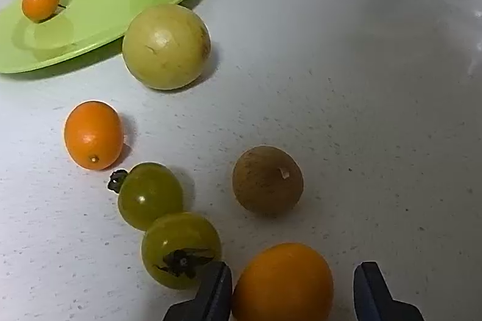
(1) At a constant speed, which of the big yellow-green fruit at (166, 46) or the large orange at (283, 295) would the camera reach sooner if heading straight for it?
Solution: The large orange.
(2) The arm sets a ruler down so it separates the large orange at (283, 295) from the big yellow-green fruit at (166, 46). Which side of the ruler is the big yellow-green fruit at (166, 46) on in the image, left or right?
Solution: Left.
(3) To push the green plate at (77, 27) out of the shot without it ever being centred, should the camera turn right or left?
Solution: Right.
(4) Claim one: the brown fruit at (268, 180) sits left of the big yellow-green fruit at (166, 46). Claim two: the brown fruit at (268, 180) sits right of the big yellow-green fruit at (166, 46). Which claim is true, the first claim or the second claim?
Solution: The second claim.
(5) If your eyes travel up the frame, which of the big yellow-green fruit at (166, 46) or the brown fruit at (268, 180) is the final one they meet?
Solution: The big yellow-green fruit.
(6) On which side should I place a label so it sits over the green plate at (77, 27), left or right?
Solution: Left.
